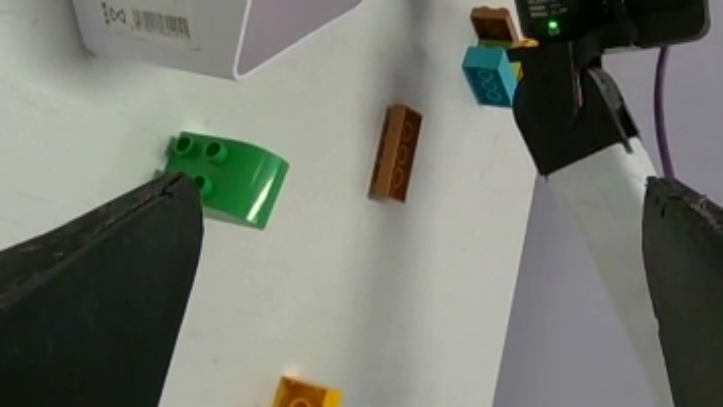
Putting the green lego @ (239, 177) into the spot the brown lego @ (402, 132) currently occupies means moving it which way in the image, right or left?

right

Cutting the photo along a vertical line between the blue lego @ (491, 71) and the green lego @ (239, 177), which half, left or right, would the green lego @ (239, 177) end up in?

left

